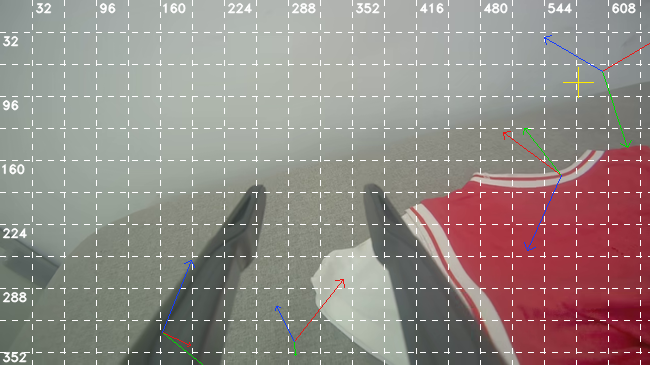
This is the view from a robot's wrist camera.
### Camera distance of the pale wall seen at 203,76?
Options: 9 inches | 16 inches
16 inches

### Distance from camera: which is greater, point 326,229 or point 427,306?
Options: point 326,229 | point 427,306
point 326,229

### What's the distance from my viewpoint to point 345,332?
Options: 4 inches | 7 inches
7 inches

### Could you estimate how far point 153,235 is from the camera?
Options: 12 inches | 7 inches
12 inches

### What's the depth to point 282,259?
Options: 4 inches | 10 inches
10 inches

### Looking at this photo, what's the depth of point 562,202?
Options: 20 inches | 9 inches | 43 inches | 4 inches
9 inches

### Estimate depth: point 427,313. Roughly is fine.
2 inches.

